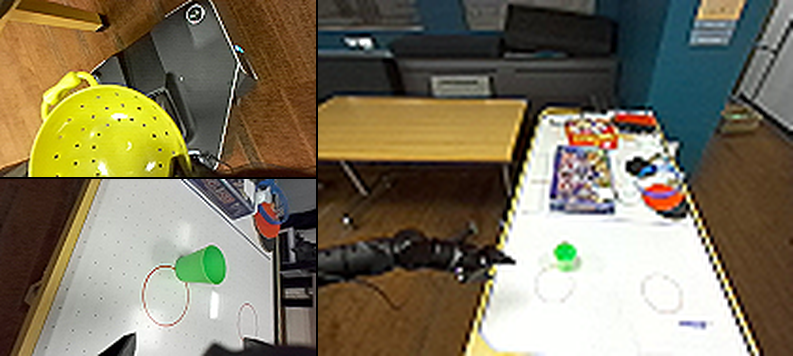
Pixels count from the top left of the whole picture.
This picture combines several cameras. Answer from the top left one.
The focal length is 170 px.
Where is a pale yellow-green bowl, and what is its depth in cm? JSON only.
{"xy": [108, 136], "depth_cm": 15.1}
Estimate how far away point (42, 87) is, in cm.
158.7
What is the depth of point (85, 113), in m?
0.144
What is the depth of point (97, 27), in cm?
98.1
